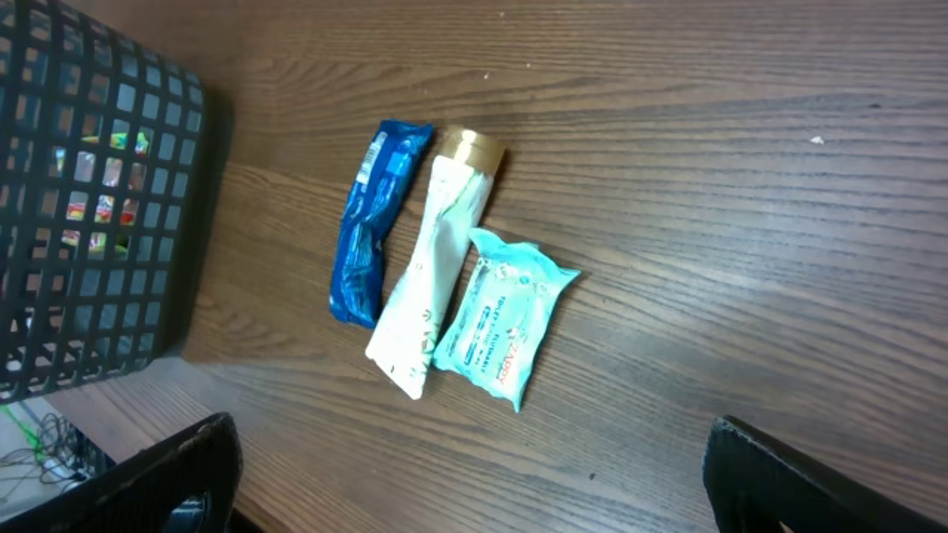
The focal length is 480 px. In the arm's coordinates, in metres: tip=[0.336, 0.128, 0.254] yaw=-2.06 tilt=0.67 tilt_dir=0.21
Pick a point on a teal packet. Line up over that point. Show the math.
Teal packet: pixel (495, 333)
Going straight down, the gripper lands at: (647, 339)
Error right in the image ≈ -0.100 m
Error up in the image ≈ 0.002 m
Image right, in the arm's axes = (cos(yaw), sin(yaw)) = (cos(-2.06), sin(-2.06)) = (-0.470, -0.883)
Image up, in the arm's axes = (-sin(yaw), cos(yaw)) = (0.883, -0.470)
Move = error right · image right + error up · image up = -0.100 · (-0.470, -0.883) + 0.002 · (0.883, -0.470) = (0.049, 0.087) m
Target = tip + move = (0.336, 0.128) + (0.049, 0.087) = (0.385, 0.215) m
Distance to move = √(0.049² + 0.087²) = 0.100 m
Lined up already (within 0.02 m)? 0.100 ≥ 0.02, so no
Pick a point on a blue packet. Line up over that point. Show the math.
Blue packet: pixel (393, 156)
Going straight down, the gripper lands at: (647, 339)
Error right in the image ≈ -0.199 m
Error up in the image ≈ 0.149 m
Image right, in the arm's axes = (cos(yaw), sin(yaw)) = (cos(-2.06), sin(-2.06)) = (-0.470, -0.883)
Image up, in the arm's axes = (-sin(yaw), cos(yaw)) = (0.883, -0.470)
Move = error right · image right + error up · image up = -0.199 · (-0.470, -0.883) + 0.149 · (0.883, -0.470) = (0.225, 0.106) m
Target = tip + move = (0.336, 0.128) + (0.225, 0.106) = (0.561, 0.234) m
Distance to move = √(0.225² + 0.106²) = 0.249 m
Lined up already (within 0.02 m)? 0.249 ≥ 0.02, so no
